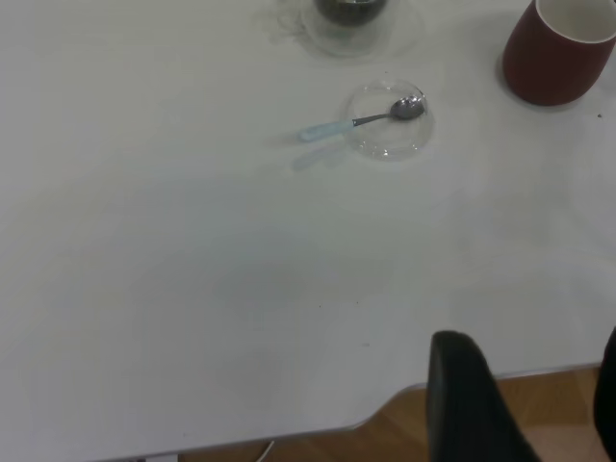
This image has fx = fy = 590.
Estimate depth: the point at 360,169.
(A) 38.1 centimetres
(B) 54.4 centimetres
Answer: (B)
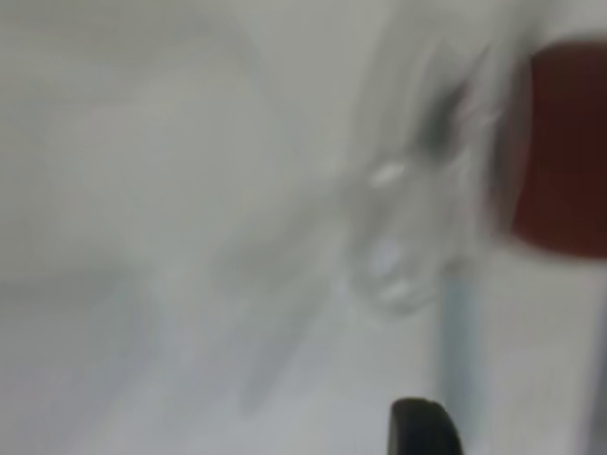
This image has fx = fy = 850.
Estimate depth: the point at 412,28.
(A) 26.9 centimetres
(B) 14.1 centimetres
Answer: (A)
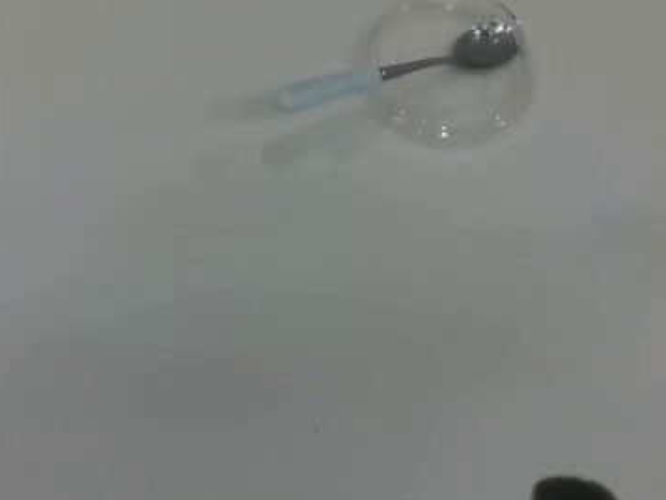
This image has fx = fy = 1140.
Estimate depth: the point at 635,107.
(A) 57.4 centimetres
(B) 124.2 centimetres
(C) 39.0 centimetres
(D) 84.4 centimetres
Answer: (A)
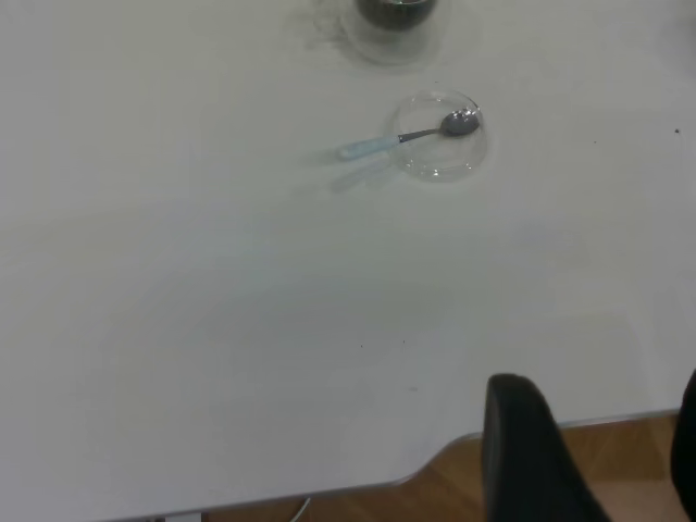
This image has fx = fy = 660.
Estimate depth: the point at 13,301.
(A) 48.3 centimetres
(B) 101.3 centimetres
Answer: (A)
